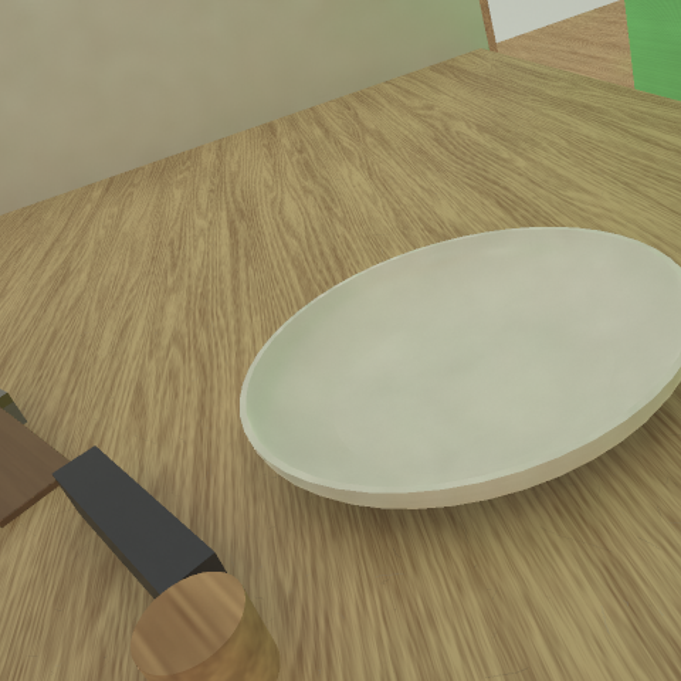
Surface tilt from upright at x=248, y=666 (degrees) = 0
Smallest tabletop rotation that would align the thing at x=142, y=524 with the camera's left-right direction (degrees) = 51
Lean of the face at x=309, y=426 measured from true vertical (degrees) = 70
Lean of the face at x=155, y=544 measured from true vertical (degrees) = 90
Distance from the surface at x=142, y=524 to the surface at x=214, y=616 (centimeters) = 7.1
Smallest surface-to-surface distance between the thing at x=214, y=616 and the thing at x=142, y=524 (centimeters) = 0.5
